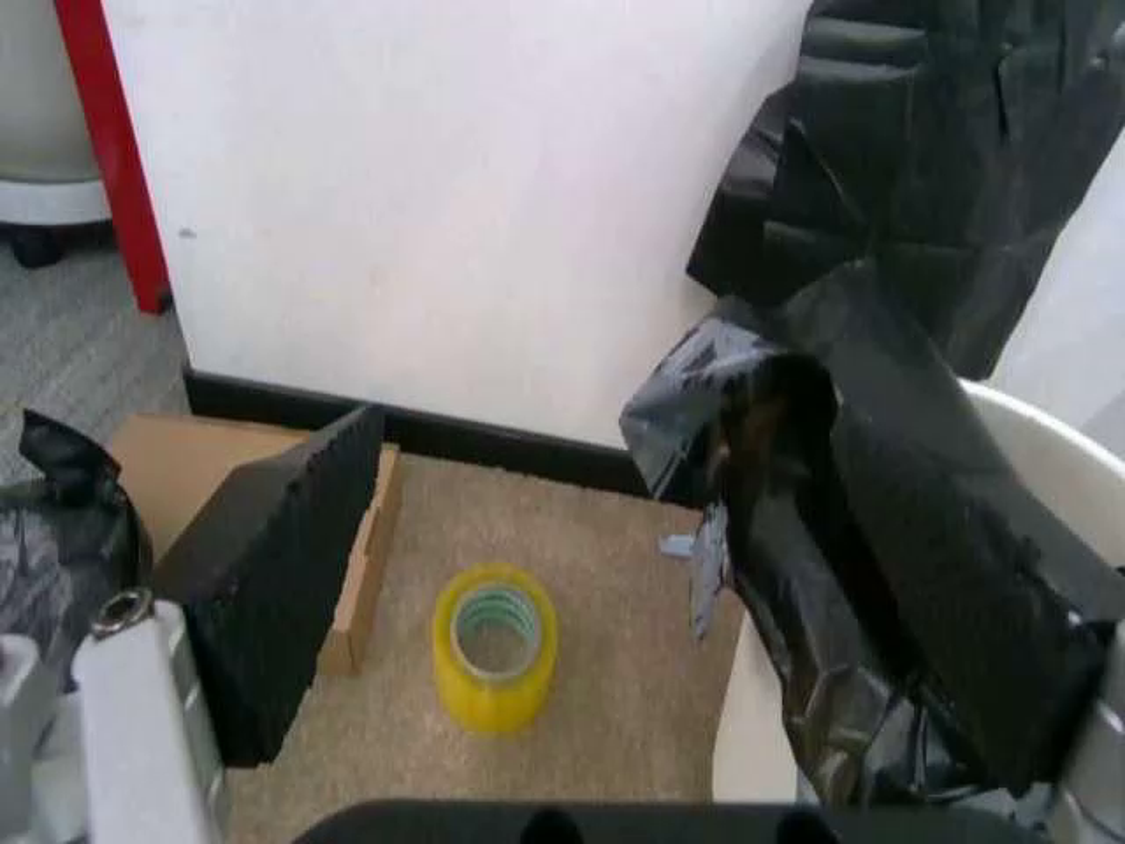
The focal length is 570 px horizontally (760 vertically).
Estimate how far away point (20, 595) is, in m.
0.399
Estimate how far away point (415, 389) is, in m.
0.677
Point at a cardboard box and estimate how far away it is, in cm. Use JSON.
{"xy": [173, 458], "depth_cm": 58.5}
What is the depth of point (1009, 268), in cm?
52.9
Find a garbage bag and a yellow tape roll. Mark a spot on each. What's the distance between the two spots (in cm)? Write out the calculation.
Garbage bag: at (936, 141), depth ≈ 46.2 cm
Yellow tape roll: at (486, 702), depth ≈ 50.5 cm
Difference in the image plane ≈ 52.2 cm
Depth difference = 50.5 − 46.2 = 4.3 cm
Total distance = √(difference in the image plane² + depth difference²) = √(52.2² + 4.3²) = 52.4 cm
